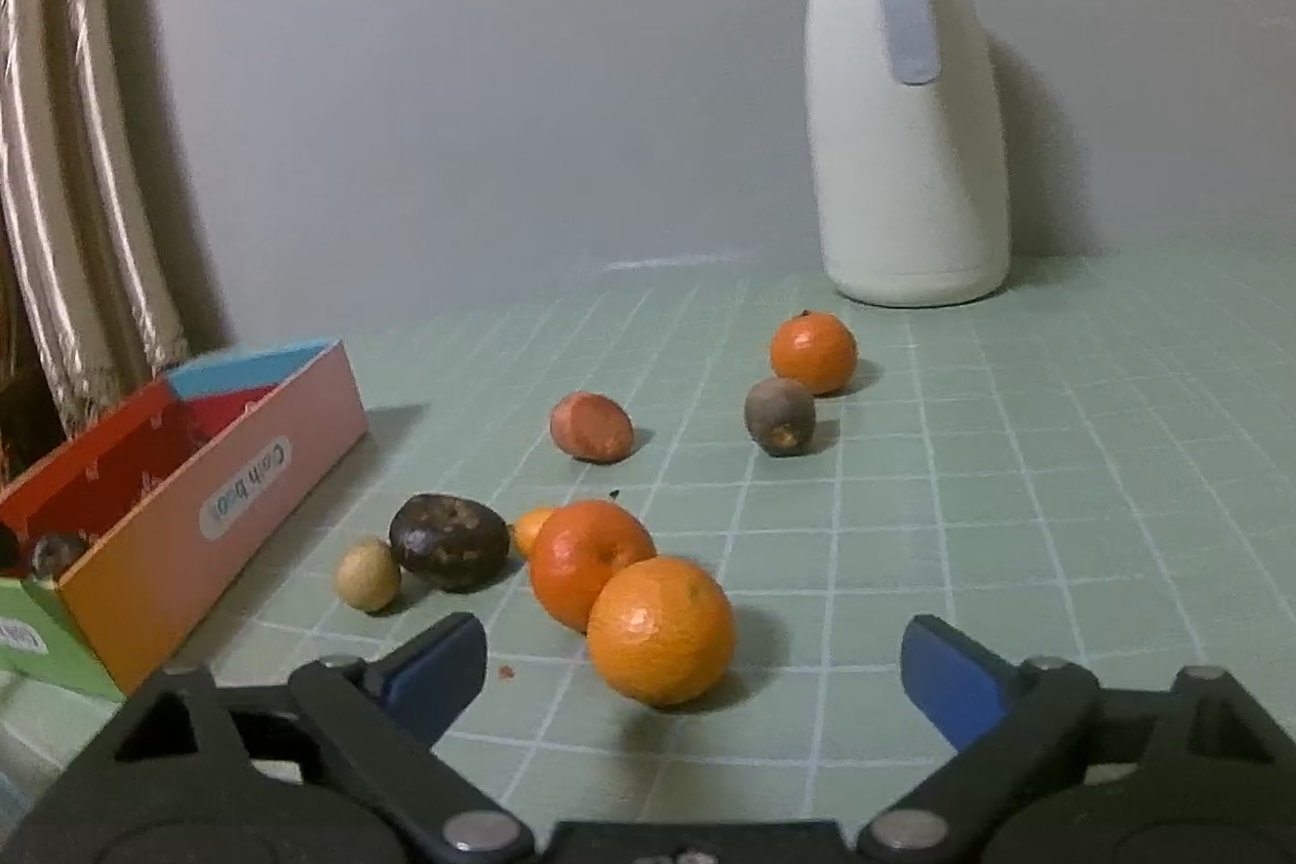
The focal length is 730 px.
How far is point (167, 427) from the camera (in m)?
0.396
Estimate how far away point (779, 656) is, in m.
0.200
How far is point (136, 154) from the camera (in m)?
0.634
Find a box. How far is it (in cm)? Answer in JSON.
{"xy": [229, 491], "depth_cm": 27.5}
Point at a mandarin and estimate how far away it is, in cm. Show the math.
Position in the image: (811, 350)
Edges: (777, 330), (855, 372)
Size in the image = sqrt((855 - 777)^2 + (372 - 330)^2) = 89 px
Real size: about 4.1 cm
Distance from the camera = focal length * real size / size in the image = 730 * 4.1 / 89 = 33.6 cm
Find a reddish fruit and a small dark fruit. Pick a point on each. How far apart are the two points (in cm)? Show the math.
Reddish fruit: pixel (592, 428), depth: about 31.2 cm
Small dark fruit: pixel (780, 416), depth: about 28.9 cm
Gap in the image plane: about 7.9 cm
Depth gap = 31.2 - 28.9 = 2.3 cm
Total distance = sqrt(gap in the image plane^2 + depth gap^2) = sqrt(7.9^2 + 2.3^2) = 8.2 cm
